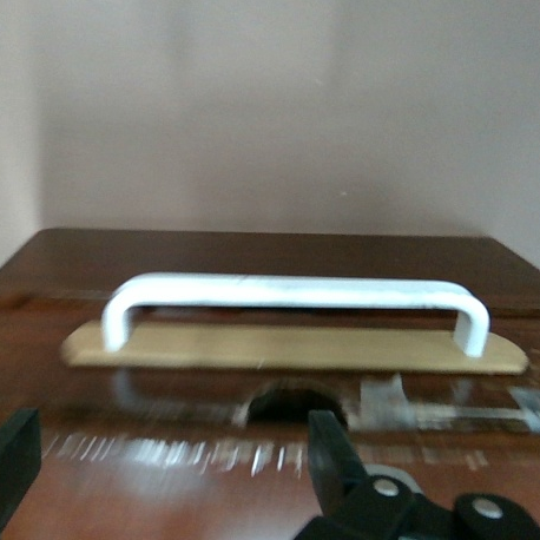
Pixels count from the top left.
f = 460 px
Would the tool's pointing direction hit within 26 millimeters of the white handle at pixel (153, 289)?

No.

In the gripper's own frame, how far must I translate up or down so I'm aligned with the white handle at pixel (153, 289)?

Up by 47 millimeters.

